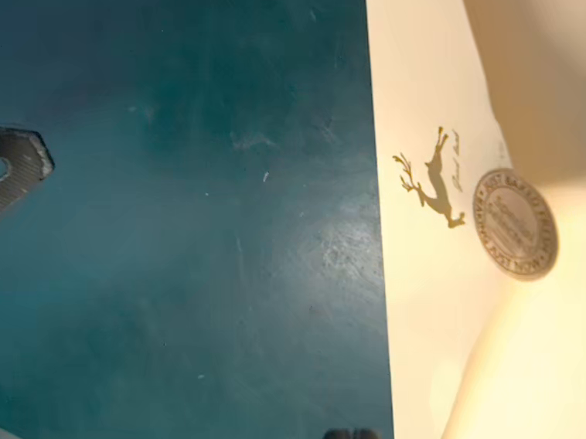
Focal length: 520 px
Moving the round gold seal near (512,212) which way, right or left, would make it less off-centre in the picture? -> Left.
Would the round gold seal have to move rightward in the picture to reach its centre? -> No.
